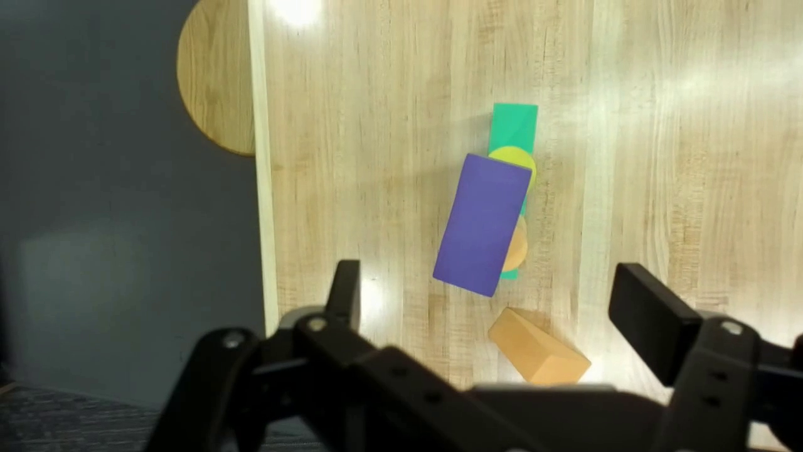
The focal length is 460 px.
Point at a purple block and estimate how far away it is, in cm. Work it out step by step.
Pixel: (492, 186)
Endpoints: (463, 288), (499, 161)
Size in the image = sqrt((499 - 463)**2 + (288 - 161)**2) = 132 px
Actual size ~ 7.0 cm
Depth = focal length * actual size / size in the image = 460 * 7.0 / 132 = 24.4 cm
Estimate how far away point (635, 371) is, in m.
0.470
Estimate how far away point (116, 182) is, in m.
1.886
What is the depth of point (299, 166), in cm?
53.3
